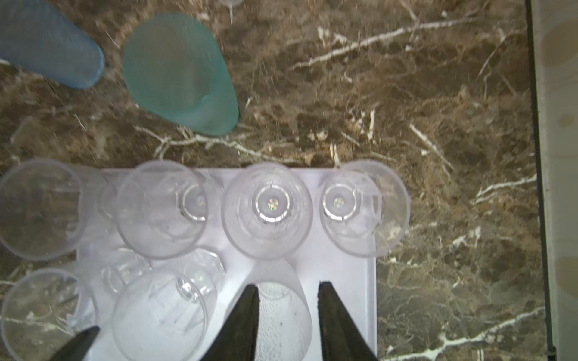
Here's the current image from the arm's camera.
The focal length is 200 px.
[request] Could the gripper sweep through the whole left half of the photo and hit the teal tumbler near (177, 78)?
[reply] yes
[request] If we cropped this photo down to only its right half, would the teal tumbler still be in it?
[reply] no
